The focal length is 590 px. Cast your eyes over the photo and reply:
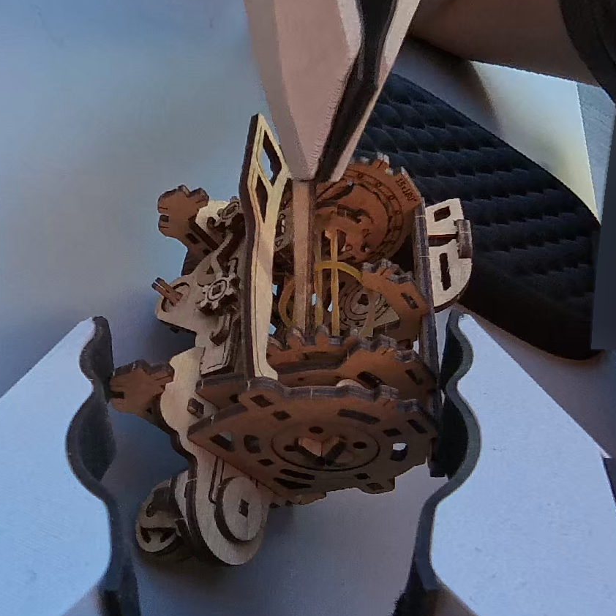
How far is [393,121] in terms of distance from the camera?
0.988 ft

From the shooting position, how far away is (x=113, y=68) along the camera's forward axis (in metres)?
0.251

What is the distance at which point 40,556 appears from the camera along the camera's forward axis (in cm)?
7.0

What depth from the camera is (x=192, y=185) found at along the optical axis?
0.233m

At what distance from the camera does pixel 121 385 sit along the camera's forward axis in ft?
0.407

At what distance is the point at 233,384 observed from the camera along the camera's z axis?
0.122m

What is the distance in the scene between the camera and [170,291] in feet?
0.526

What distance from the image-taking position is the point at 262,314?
0.124 m

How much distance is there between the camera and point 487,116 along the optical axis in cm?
40.5
